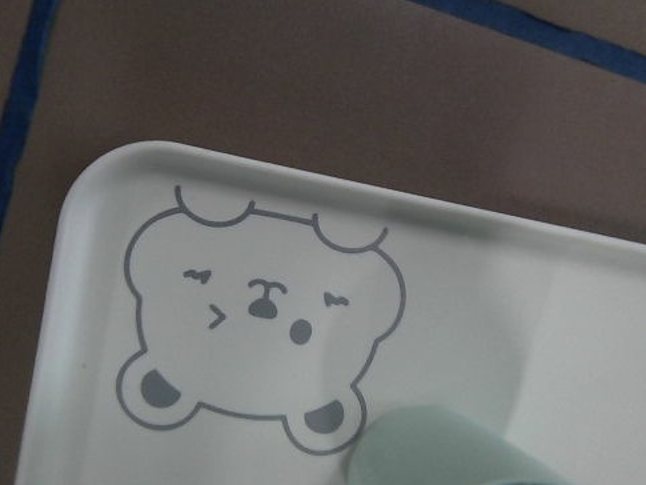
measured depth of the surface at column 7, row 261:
21.1cm
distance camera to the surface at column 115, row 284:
21.5cm
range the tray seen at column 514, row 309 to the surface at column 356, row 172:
8.1cm
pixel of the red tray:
Not in this picture
